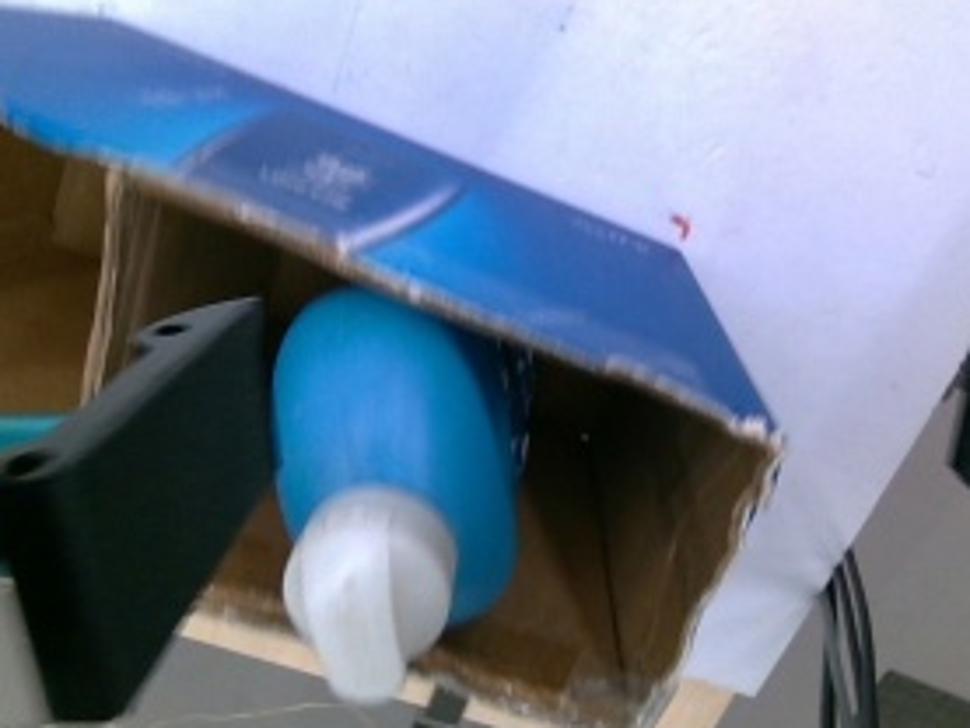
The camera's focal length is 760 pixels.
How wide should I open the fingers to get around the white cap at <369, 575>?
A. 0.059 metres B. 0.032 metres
B. 0.032 metres
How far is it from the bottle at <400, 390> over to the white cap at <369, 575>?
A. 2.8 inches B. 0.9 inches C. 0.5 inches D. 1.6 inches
D. 1.6 inches
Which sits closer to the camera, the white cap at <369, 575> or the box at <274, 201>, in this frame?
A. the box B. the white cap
B. the white cap
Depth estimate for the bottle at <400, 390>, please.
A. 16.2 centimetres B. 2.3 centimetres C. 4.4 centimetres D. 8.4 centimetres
A. 16.2 centimetres
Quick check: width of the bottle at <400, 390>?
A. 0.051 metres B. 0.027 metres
A. 0.051 metres
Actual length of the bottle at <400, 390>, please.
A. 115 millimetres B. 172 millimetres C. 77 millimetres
C. 77 millimetres
